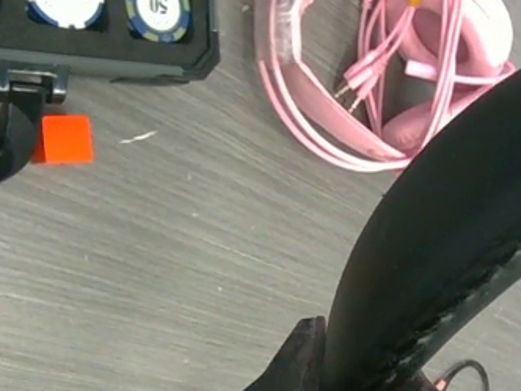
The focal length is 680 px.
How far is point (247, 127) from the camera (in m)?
0.47
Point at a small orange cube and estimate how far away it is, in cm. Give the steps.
Position in the image: (65, 148)
Edge pixels: (40, 139), (91, 139)
Apparent span = 91 - 40 = 51 px
Real span ~ 2.6 cm
Depth = focal length * real span / apparent span = 680 * 2.6 / 51 = 34.7 cm
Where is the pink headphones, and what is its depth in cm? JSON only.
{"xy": [435, 19], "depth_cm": 50.2}
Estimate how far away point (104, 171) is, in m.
0.40
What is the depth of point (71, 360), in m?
0.39
